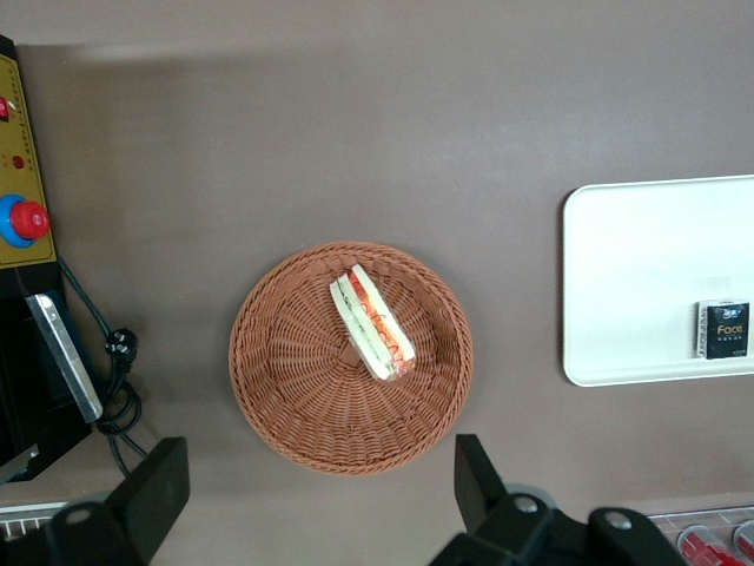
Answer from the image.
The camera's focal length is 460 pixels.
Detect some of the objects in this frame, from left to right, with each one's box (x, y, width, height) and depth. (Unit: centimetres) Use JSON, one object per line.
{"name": "brown wicker basket", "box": [229, 242, 243, 233], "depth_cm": 59.2}
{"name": "wrapped sandwich", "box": [330, 264, 86, 118], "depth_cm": 49.1}
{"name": "white tray", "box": [563, 176, 191, 211], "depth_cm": 59.1}
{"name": "small black box", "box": [696, 300, 53, 60], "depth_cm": 59.8}

